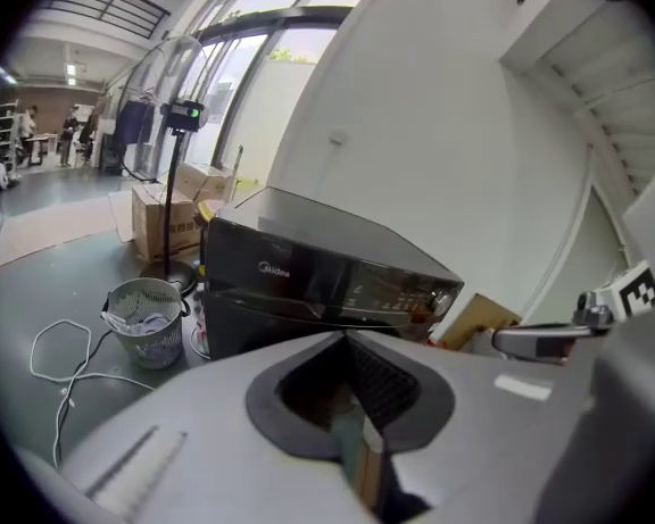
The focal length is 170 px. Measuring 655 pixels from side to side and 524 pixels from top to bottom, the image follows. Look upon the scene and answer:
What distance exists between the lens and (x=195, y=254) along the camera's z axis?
52.42 inches

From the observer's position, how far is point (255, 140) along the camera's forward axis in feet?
4.273

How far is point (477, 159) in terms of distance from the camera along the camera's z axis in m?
0.704

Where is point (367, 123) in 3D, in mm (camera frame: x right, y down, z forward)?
(231, -827, 819)

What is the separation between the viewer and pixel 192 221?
3.845 feet

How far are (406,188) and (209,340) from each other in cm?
109.5

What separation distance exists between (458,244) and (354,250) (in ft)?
3.304

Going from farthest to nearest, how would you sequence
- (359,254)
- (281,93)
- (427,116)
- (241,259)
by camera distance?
(281,93) > (427,116) > (359,254) > (241,259)

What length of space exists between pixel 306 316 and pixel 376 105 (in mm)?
1181

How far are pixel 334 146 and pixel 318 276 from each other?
0.987 meters

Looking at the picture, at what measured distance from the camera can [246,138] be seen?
1320mm

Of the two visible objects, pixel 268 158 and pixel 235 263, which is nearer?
pixel 235 263

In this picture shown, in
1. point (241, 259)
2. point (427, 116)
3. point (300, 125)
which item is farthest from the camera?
point (300, 125)

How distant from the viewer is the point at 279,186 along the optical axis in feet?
3.571

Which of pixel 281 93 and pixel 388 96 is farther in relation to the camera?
pixel 281 93

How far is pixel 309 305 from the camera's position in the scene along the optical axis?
11.01 inches

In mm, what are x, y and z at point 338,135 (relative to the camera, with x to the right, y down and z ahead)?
(56, -771, 888)

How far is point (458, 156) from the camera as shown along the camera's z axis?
0.736m

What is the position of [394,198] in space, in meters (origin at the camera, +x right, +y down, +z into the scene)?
(0.396, -0.380, 0.935)

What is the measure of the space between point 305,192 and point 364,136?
51.0 cm

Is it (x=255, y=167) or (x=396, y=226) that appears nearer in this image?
(x=396, y=226)

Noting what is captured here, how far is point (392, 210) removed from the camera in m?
0.961

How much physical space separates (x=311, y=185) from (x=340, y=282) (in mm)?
938
